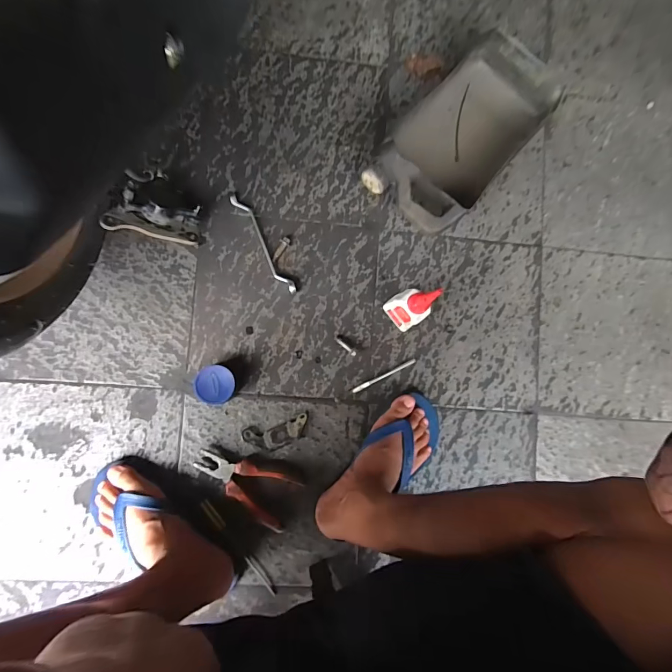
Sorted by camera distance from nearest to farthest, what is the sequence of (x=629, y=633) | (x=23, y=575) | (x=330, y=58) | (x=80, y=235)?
(x=629, y=633) < (x=80, y=235) < (x=23, y=575) < (x=330, y=58)

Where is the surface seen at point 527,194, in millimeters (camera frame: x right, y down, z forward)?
(355, -263, 684)

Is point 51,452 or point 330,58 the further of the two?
point 330,58

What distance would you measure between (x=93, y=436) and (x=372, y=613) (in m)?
0.482

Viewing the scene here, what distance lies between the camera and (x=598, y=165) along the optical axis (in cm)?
70.9

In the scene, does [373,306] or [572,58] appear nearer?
[373,306]

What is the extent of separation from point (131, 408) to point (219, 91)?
1.826 feet

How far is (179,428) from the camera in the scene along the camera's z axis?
0.595m

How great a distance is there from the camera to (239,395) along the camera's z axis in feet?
1.985

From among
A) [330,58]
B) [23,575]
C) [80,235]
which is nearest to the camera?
[80,235]

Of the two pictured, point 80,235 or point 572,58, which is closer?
point 80,235

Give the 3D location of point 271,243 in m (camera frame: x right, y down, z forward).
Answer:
(-0.109, -0.157, 0.630)

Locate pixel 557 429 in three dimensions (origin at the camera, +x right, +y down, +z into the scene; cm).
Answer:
(38.9, 16.5, 65.0)

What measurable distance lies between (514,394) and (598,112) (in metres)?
0.579

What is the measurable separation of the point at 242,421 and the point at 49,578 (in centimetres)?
37.0

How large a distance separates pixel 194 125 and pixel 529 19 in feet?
2.225

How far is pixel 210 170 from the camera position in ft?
2.061

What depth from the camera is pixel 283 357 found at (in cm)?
61.6

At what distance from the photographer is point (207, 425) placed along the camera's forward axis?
59.7cm

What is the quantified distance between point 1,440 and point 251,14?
827mm

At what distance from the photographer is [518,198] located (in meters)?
0.681

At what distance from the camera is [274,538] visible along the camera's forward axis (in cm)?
59.3

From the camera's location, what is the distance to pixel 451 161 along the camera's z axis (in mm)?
665
